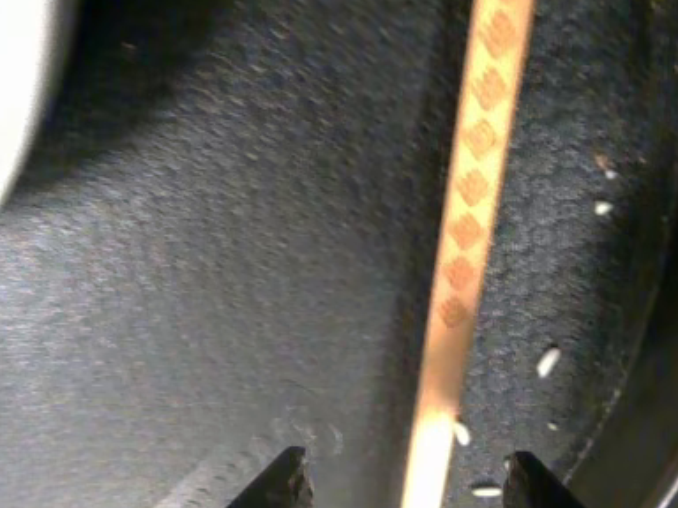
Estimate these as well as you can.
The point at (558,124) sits 8.9 cm from the camera.
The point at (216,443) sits 13.9 cm from the camera.
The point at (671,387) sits 9.6 cm from the camera.
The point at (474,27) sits 7.8 cm from the camera.
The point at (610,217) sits 9.3 cm from the camera.
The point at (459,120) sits 8.3 cm from the camera.
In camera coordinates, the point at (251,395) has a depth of 13.0 cm.
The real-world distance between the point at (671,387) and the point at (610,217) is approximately 3.3 cm.
